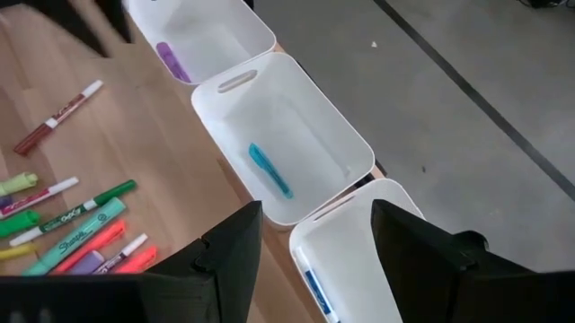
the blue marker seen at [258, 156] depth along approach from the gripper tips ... 26.5cm.
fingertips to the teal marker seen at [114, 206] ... 32.2cm.
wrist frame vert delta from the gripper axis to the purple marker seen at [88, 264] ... 15.6cm down.
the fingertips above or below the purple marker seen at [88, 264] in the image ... Above.
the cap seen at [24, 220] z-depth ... 32.1cm.
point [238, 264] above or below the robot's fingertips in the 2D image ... Below.
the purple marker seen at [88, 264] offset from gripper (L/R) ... 23.1cm left.
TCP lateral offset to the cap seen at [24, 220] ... 31.1cm left.
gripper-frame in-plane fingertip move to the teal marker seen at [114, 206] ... 22.2cm left, 11.4cm down.
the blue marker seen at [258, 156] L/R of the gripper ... Left.
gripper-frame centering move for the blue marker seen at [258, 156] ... 5.6cm left, 7.2cm down.
